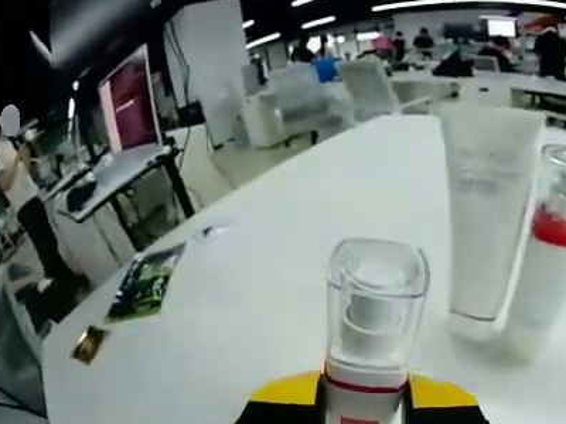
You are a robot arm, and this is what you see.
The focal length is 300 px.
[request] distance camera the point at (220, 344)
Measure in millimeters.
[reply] about 282 millimeters
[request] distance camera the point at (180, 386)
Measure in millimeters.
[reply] about 246 millimeters
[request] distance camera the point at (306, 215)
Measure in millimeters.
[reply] about 463 millimeters
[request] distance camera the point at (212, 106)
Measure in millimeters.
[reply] about 4285 millimeters
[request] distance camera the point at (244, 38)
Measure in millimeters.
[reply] about 4241 millimeters
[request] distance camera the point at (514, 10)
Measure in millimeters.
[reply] about 2993 millimeters
